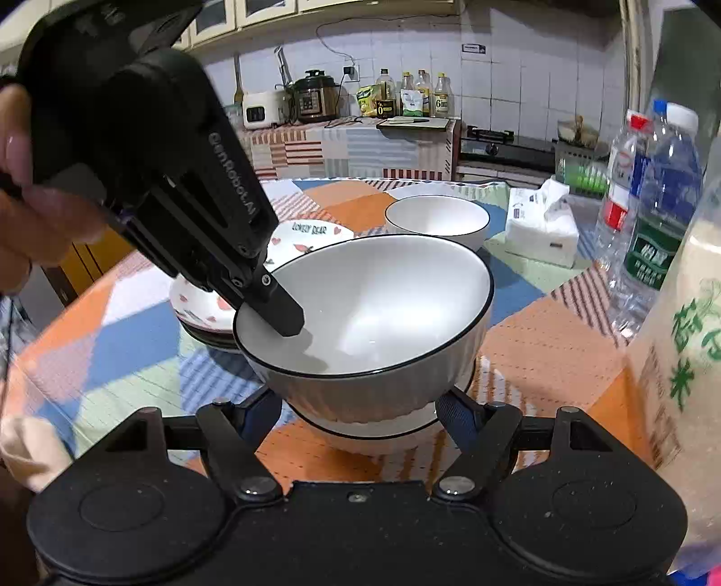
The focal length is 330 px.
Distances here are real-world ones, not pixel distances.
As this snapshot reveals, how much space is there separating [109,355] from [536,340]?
0.437 metres

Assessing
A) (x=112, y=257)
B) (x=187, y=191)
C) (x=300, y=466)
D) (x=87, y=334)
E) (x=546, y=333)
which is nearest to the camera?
(x=187, y=191)

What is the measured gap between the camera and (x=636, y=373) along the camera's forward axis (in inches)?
7.65

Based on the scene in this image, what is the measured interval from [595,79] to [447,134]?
3.043 ft

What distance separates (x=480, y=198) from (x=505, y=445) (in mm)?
556

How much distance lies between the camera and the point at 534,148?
1.172 m

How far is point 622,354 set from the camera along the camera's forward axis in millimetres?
240

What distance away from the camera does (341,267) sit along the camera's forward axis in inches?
7.31

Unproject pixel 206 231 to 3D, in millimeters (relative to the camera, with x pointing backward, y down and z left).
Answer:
(-115, -31, 56)

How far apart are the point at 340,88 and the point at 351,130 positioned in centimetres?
49.1

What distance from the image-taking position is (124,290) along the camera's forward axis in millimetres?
408

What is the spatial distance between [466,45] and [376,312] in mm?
1694

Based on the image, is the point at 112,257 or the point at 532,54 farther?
the point at 532,54

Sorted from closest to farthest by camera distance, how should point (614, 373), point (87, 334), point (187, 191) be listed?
point (187, 191)
point (614, 373)
point (87, 334)

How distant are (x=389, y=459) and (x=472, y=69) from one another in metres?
1.724

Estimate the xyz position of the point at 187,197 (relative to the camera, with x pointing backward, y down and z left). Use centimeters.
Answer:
(-10.1, -4.0, 5.8)

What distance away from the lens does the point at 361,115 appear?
1533mm

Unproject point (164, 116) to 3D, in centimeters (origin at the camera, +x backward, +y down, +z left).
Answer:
(-7.0, -5.4, 5.2)

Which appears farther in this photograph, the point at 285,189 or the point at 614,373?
the point at 285,189

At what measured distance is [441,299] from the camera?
0.550 ft

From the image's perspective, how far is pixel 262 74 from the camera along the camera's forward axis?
5.026 ft

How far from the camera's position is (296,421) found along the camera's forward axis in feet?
0.765

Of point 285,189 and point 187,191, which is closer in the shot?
point 187,191
